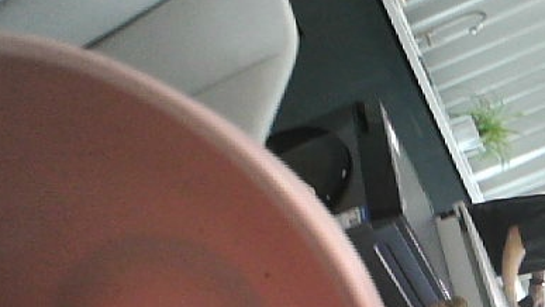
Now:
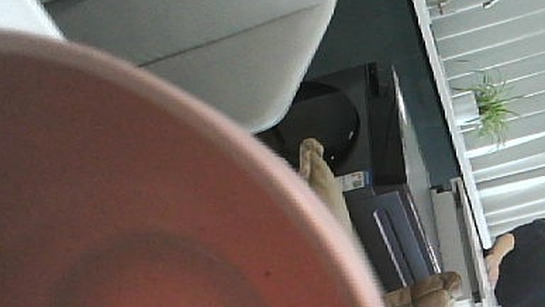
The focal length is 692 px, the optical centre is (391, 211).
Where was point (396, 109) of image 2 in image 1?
[387, 142]
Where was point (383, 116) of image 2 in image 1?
[375, 151]
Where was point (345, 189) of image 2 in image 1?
[343, 228]
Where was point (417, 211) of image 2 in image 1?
[418, 241]
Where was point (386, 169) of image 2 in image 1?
[382, 203]
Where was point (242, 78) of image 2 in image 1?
hidden
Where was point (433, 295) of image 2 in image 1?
out of view
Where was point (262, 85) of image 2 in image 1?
hidden
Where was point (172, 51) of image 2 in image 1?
hidden
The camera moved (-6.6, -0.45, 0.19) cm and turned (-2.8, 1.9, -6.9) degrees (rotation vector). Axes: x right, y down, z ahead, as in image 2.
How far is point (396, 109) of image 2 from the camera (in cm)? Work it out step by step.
Match in image 1: (387, 142)
Lens distortion: small
Without the rotation = (387, 142) rotated by (2.8, -1.9, 6.9) degrees = (374, 106)
Parallax in x = 374 − 396 = -22 px
Pixels from centre = 374 − 391 = -17 px
Depth = (focal length × move right − pixels from centre × move ahead) / parallax = (692 × (-6.6) − (-17) × 0.19) / (-22) = (-4567.2 − (-3.23)) / (-22) = -4563.97 / (-22) = 207.5 cm
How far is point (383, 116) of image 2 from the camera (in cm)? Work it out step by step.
Match in image 1: (375, 151)
Lens distortion: small
Without the rotation = (375, 151) rotated by (2.8, -1.9, 6.9) degrees = (361, 114)
Parallax in x = 361 − 383 = -22 px
Pixels from centre = 361 − 391 = -30 px
Depth = (focal length × move right − pixels from centre × move ahead) / parallax = (692 × (-6.6) − (-30) × 0.19) / (-22) = (-4567.2 − (-5.7)) / (-22) = -4561.5 / (-22) = 207.3 cm
